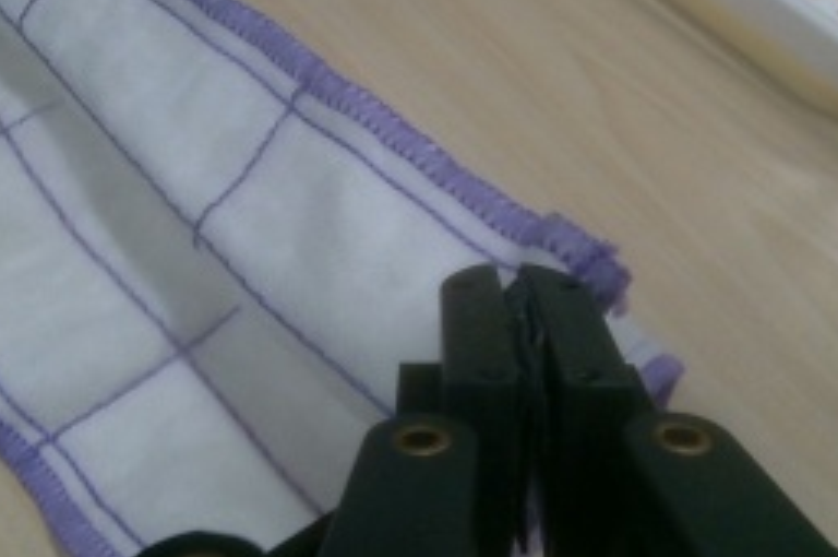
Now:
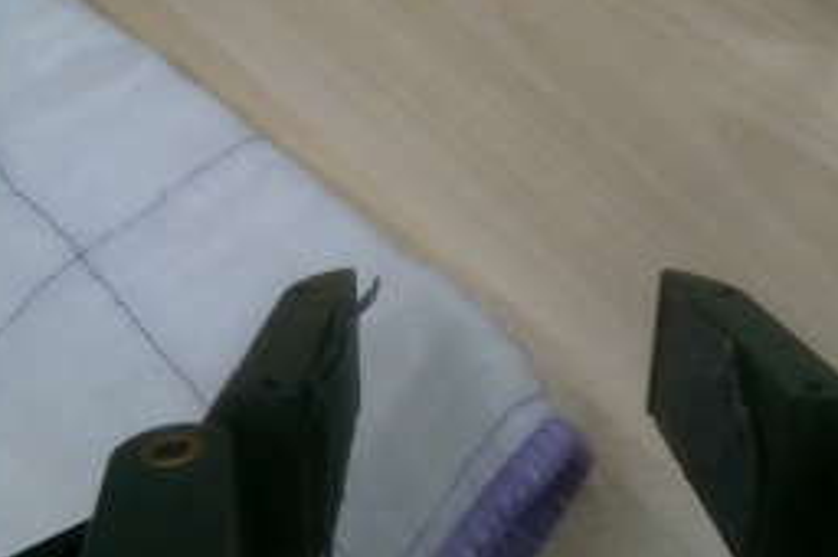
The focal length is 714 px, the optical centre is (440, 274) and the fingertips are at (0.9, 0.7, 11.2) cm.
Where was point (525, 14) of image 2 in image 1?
[623, 124]
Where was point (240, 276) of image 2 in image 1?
[403, 266]
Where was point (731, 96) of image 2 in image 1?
[767, 203]
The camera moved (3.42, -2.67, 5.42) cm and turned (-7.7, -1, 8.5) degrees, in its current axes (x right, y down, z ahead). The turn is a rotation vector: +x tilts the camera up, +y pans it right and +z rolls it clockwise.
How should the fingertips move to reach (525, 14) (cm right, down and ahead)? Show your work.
In image 1: (623, 124)
Lens distortion: small
Without the rotation = (623, 124) rotated by (7.7, 1, -8.5) degrees = (612, -8)
Disparity in x = 612 - 525 = 87 px
Pixels from centre = 612 - 440 = 172 px
Depth = (focal length * move right - pixels from centre * move ahead) / disparity = (714 * 3.42 - 172 * 5.42) / 87 = (2441.88 - 932.24) / 87 = 1509.64 / 87 = 17.4 cm
Right of the camera = (x - centre x) * depth / focal length = (525 - 440) * 17.4 / 714 = 2.1 cm
Down from the camera = (y - centre y) * depth / focal length = (14 - 274) * 17.4 / 714 = -6.3 cm
Offset = (right, down, depth) - fingertips = (2.1, -6.3, 17.4) - (0.9, 0.7, 11.2) = (1.2, -7.0, 6.2) cm
Between the fingers? no
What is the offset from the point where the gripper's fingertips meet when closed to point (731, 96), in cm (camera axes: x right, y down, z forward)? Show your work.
In image 1: (767, 203)
Lens distortion: small
Without the rotation = (767, 203) rotated by (7.7, 1, -8.5) degrees = (770, 53)
Disparity in y = 53 - 96 = -43 px
Pixels from centre = 53 - 274 = -221 px
Depth = (focal length * move down - pixels from centre * move ahead) / disparity = (714 * (-2.67) - (-221) * 5.42) / (-43) = (-1906.38 - (-1197.82)) / (-43) = -708.56 / (-43) = 16.5 cm
Right of the camera = (x - centre x) * depth / focal length = (731 - 440) * 16.5 / 714 = 6.7 cm
Down from the camera = (y - centre y) * depth / focal length = (96 - 274) * 16.5 / 714 = -4.1 cm
Offset = (right, down, depth) - fingertips = (6.7, -4.1, 16.5) - (0.9, 0.7, 11.2) = (5.8, -4.8, 5.3) cm
Between the fingers? no
